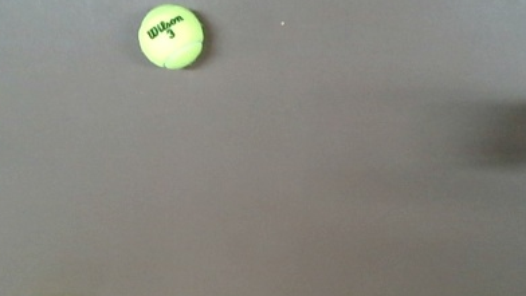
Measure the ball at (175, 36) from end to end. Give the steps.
Actual size ≈ 6.8 cm
Endpoints: (138, 36), (203, 36)
Size in pixels = 203 - 138 = 65 px
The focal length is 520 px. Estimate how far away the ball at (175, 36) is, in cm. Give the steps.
Distance = focal length · actual size / size in pixels = 520 · 6.8 / 65 = 54.4 cm
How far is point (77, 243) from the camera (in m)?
0.660
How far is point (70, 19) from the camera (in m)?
0.602
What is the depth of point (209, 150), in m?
0.629
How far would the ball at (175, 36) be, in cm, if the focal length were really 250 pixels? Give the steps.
Distance = focal length · actual size / size in pixels = 250 · 6.8 / 65 = 26.2 cm
